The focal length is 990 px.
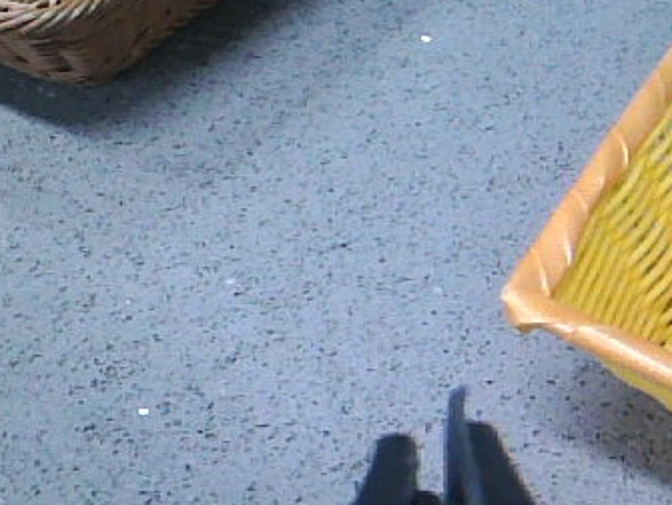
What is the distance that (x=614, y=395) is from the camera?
12.91 inches

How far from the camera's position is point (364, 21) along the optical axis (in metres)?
0.505

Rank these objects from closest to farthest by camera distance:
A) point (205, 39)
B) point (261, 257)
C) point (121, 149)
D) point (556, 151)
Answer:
point (261, 257) < point (556, 151) < point (121, 149) < point (205, 39)

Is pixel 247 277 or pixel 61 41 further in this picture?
pixel 61 41

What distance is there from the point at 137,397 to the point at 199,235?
0.080 metres

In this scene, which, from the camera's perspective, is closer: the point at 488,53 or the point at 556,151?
the point at 556,151

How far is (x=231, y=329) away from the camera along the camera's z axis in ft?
1.206

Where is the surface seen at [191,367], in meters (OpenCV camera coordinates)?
(-0.051, 0.041, 0.358)

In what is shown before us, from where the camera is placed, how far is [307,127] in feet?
1.471

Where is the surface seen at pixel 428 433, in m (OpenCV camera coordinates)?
(0.031, 0.060, 0.327)

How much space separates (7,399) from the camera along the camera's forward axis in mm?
356

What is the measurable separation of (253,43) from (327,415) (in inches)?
9.11

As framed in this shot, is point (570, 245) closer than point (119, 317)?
Yes

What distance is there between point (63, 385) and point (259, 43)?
0.214m

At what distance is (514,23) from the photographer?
49.2 centimetres

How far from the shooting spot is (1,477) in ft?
1.094

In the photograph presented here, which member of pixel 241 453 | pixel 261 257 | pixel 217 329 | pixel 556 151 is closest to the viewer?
pixel 241 453

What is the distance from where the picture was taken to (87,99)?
0.478 meters

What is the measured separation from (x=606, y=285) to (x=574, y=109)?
0.158 m

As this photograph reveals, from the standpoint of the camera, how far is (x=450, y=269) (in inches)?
14.85

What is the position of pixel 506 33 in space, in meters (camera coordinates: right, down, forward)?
(0.085, -0.110, 0.487)

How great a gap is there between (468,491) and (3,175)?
1.268 feet

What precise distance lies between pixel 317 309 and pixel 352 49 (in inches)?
6.72
